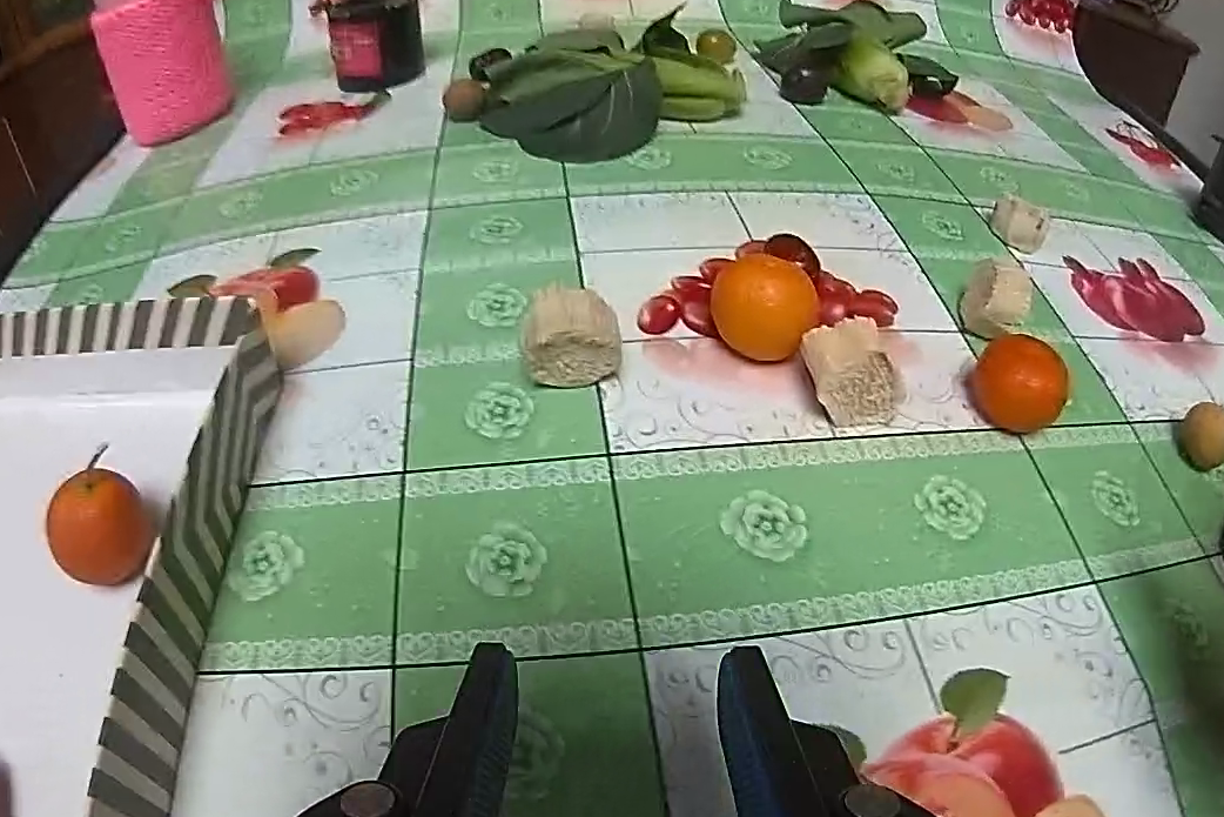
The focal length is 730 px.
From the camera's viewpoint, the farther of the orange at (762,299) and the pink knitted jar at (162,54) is the pink knitted jar.
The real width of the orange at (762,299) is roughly 3.2 cm.
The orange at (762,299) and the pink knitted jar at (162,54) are 38.2 cm apart.
